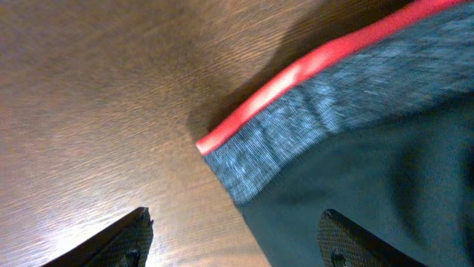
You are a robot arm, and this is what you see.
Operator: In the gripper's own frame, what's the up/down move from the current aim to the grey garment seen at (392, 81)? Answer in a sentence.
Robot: In the wrist camera image, the vertical offset of the grey garment seen at (392, 81) from the gripper's pointing line is 4 cm up.
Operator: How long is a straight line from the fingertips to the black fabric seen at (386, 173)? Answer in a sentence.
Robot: The straight-line distance between the gripper tips and the black fabric seen at (386, 173) is 11 cm.
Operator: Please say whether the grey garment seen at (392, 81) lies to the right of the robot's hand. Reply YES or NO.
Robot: YES
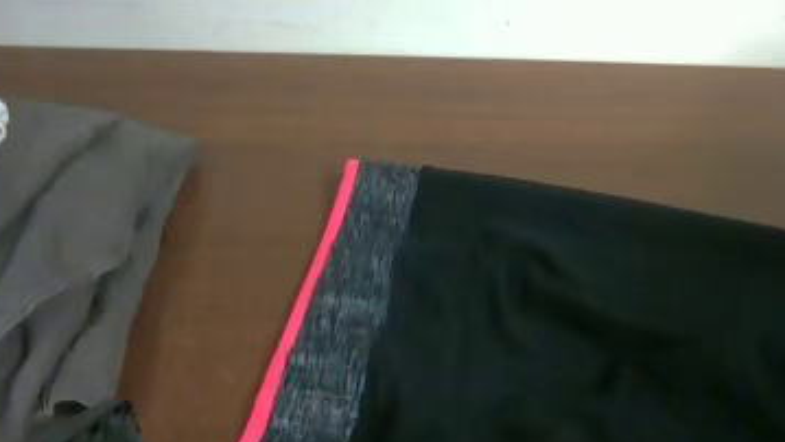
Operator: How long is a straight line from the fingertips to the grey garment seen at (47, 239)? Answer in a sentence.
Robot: The straight-line distance between the gripper tips and the grey garment seen at (47, 239) is 28 cm.
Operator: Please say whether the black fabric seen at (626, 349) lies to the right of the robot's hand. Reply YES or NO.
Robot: YES
